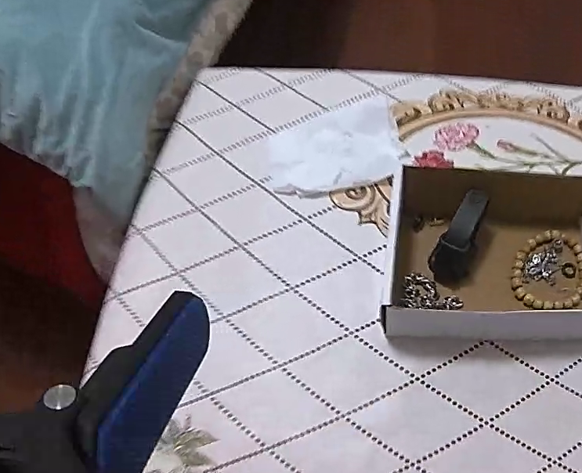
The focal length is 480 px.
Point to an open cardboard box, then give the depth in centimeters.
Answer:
(500, 319), 30.0 centimeters

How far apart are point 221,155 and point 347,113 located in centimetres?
13.6

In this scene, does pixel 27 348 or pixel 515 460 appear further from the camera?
pixel 27 348

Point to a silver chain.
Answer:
(426,290)

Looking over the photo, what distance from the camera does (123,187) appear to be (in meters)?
0.46

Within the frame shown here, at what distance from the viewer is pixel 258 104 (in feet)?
1.69

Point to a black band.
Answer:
(462, 239)

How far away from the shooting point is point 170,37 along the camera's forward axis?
0.52 metres

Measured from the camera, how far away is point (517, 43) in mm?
1127

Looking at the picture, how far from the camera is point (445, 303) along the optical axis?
36.5 centimetres

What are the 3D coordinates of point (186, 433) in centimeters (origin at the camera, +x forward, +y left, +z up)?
(35.4, 8.8, -15.6)

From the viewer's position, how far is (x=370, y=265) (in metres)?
0.40

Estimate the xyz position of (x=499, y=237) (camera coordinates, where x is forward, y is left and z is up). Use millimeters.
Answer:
(388, -178, -4)

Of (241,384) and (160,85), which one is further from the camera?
(160,85)

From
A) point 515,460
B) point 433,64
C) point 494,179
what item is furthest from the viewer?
point 433,64

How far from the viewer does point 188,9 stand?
54.6cm

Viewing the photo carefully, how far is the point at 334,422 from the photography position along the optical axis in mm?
342

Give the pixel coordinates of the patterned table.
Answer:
(360, 445)

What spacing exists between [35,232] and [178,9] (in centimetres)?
33.8

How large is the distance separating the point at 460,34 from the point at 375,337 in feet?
3.58

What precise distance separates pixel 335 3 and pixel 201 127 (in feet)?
3.30

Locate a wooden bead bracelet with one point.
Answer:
(579, 262)
